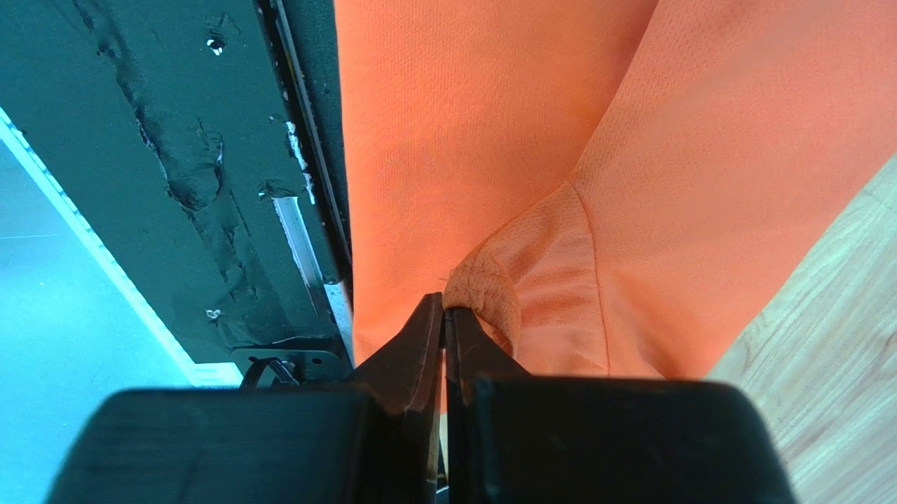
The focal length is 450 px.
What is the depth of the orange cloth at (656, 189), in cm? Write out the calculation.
Real size ≈ 20.8 cm
Opposite edges: (349, 189), (860, 189)
Size in the image = 860 - 349 = 511 px
Distance = focal length * real size / size in the image = 450 * 20.8 / 511 = 18.3 cm
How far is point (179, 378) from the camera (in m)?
0.313
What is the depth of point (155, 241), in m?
0.223
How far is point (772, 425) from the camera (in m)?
0.299
